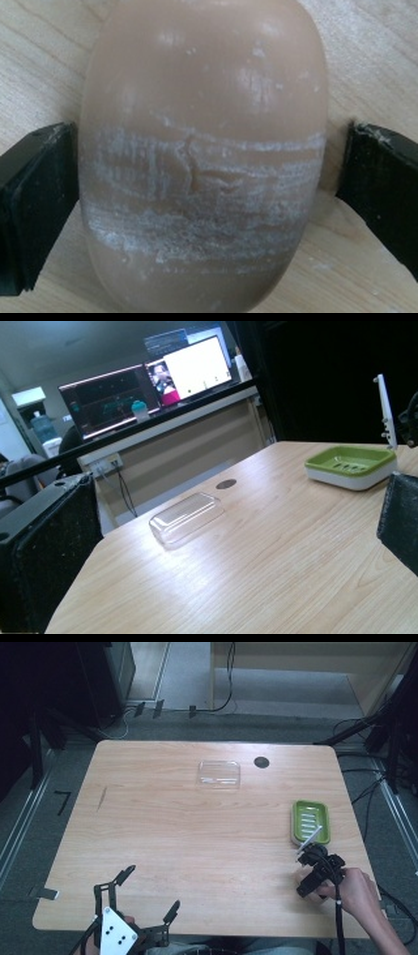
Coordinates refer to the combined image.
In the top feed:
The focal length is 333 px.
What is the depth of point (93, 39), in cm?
8.7
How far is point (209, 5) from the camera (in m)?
0.06
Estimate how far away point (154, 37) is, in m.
0.06
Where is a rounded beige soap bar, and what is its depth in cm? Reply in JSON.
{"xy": [205, 137], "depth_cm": 6.5}
